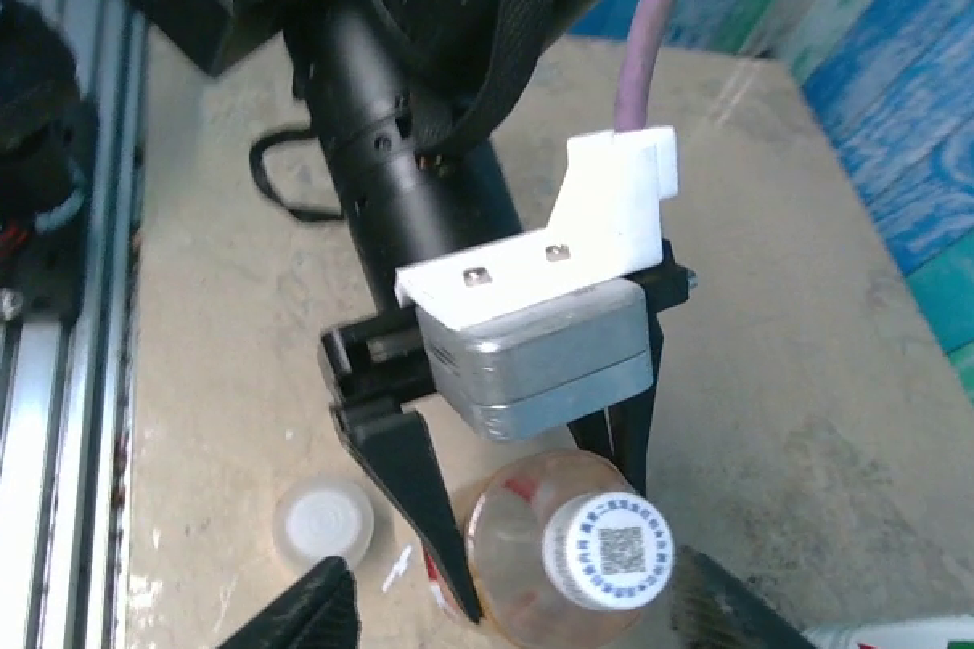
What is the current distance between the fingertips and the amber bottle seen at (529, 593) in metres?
roughly 0.097 metres
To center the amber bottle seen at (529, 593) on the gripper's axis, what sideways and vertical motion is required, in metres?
right: 0.005 metres; down: 0.071 metres
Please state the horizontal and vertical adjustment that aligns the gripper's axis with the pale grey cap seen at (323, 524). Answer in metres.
left: 0.109 metres; down: 0.174 metres
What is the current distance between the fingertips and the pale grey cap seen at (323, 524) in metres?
roughly 0.294 metres
